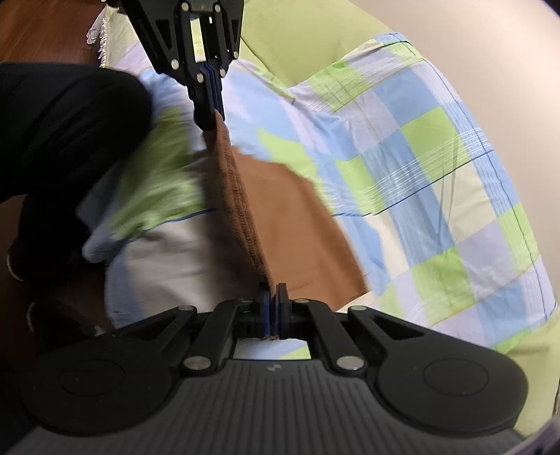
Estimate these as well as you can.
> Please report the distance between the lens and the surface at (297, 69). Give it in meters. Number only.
0.785
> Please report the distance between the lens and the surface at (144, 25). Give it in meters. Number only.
0.109
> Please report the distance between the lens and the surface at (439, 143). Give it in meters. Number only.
0.567
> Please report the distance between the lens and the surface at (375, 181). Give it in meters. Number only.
0.675
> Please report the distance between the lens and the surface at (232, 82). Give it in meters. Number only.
0.428
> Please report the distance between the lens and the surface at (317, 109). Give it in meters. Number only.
0.725
